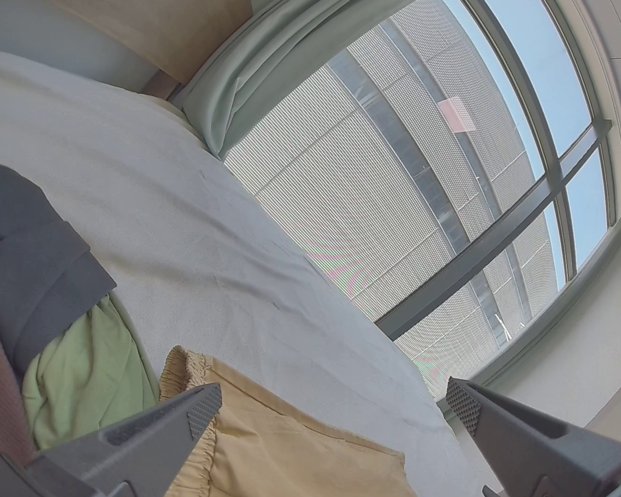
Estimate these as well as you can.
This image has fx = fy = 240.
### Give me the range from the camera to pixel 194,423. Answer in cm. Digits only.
6.7

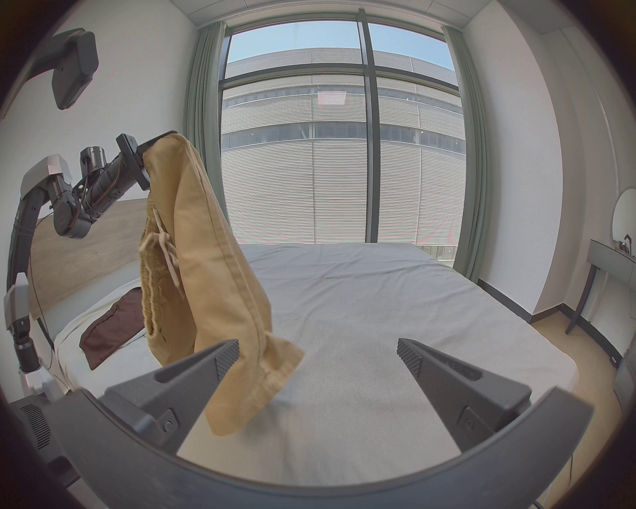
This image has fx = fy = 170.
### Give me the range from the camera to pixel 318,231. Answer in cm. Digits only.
156.7

